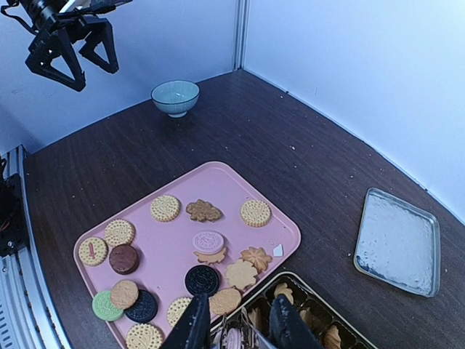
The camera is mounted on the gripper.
Question: From the camera's perspective, should a hand pushing the black cookie seen at [144, 309] sideways away from the gripper start on its left or right side?
Answer: right

Question: Which side of the flower-shaped cookie seen at [256, 256] would I tap, left or right as seen in the image, to move it farther from the black cookie seen at [144, 309]?
Answer: left

